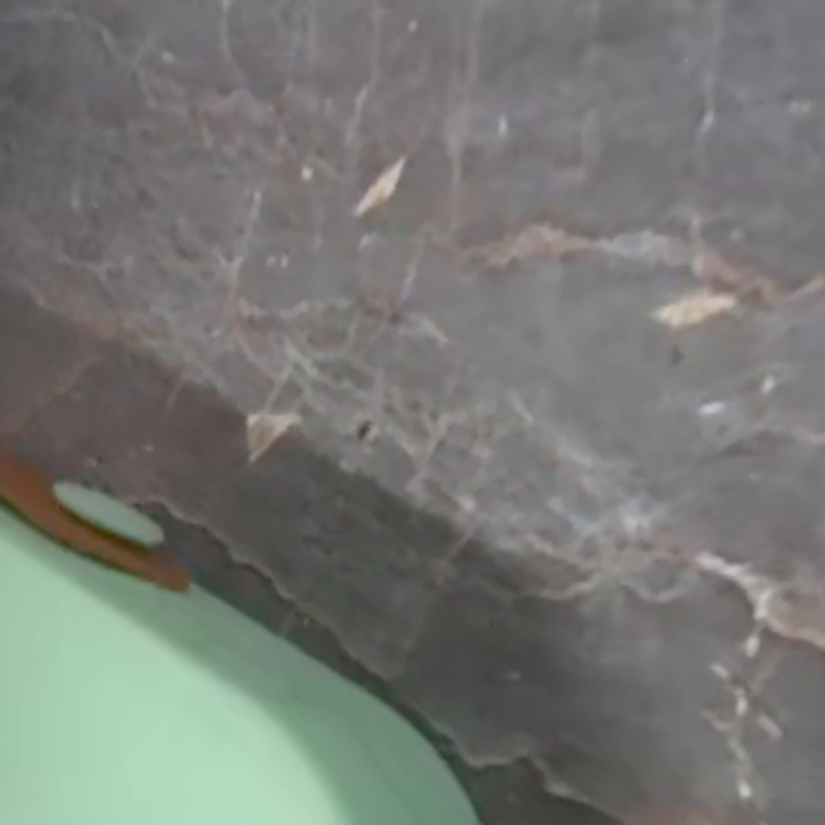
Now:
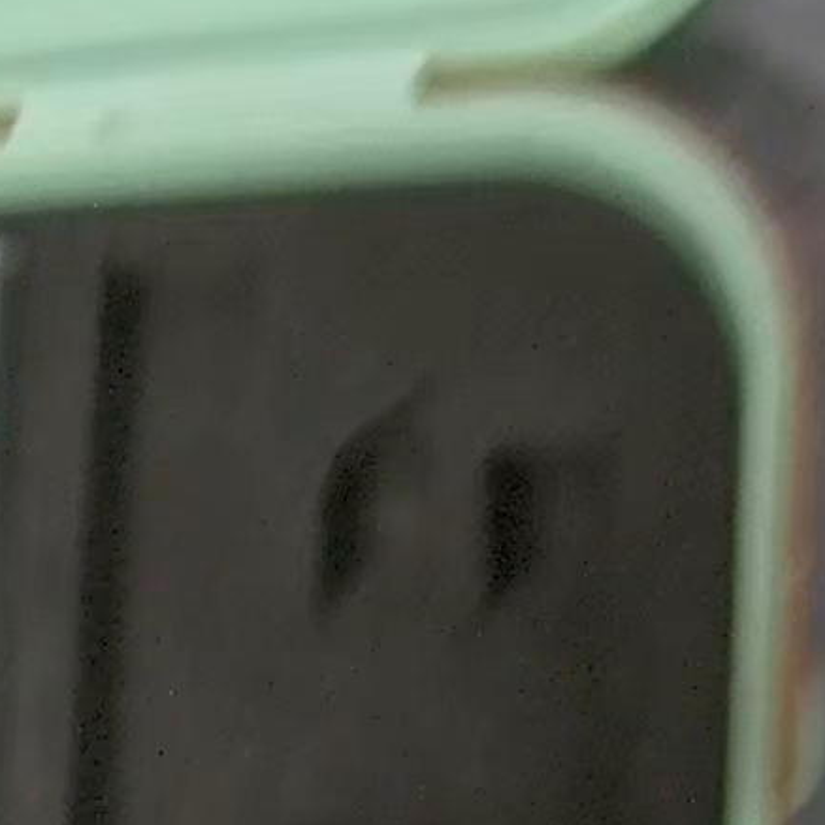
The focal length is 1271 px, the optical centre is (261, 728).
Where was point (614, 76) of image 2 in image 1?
out of view
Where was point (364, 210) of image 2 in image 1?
out of view
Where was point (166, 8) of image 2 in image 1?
out of view
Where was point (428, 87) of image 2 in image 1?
out of view
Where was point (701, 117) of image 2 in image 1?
out of view
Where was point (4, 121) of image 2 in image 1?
out of view
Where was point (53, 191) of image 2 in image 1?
out of view
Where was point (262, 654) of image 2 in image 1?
out of view
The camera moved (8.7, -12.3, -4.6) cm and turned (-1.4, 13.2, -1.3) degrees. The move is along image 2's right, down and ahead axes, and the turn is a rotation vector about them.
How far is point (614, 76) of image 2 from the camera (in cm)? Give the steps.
Same point in image 1: out of view, so can't triangulate
Estimated depth: about 13.6 cm
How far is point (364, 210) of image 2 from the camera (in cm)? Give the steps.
Same point in image 1: out of view, so can't triangulate
Estimated depth: about 13.4 cm
